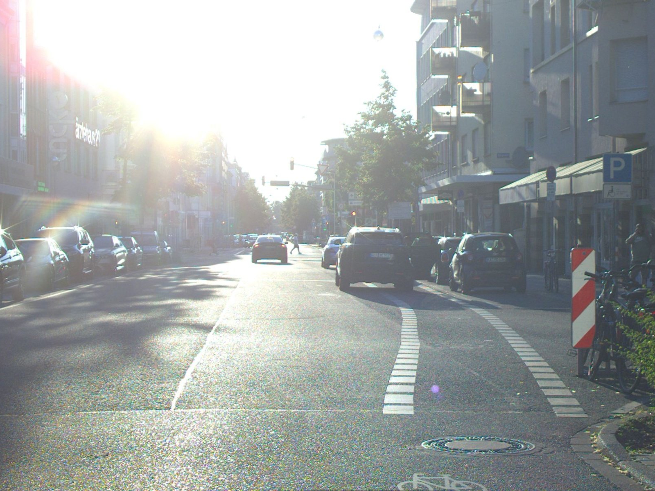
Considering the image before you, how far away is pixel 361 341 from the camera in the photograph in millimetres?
19448

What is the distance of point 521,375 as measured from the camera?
1449cm

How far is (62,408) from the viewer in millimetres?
11838

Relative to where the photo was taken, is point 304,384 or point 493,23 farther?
point 493,23

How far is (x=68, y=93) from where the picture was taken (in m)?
63.0

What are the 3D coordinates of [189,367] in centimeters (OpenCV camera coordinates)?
(-148, 130, 1504)

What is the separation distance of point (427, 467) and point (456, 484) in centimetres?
59

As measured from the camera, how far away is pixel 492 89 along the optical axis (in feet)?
203

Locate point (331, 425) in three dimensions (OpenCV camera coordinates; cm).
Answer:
(3, 140, 1097)

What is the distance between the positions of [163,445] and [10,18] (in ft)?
147

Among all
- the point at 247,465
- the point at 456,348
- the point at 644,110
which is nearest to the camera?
the point at 247,465

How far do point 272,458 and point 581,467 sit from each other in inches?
79.9

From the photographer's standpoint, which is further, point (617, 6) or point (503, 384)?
point (617, 6)

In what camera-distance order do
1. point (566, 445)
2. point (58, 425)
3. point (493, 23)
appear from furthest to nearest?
point (493, 23) > point (58, 425) > point (566, 445)

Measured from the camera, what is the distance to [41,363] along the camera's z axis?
51.3ft

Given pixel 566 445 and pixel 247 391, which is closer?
pixel 566 445

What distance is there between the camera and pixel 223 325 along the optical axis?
72.1 feet

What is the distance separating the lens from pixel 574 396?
12.9 metres

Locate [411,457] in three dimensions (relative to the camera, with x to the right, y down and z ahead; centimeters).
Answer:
(57, 141, 943)

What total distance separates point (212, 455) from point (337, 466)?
34.3 inches

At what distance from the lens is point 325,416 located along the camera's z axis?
445 inches

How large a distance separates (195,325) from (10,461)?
41.5 ft

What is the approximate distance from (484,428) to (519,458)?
4.66 feet
